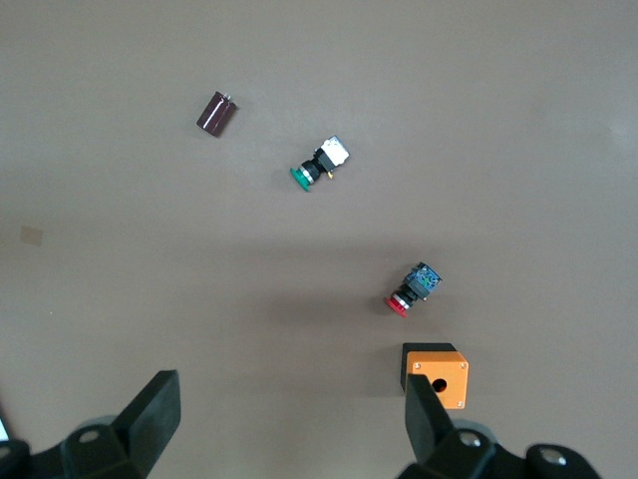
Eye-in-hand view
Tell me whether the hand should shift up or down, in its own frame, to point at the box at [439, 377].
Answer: Down.
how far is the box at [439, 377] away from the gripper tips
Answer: Roughly 427 mm.
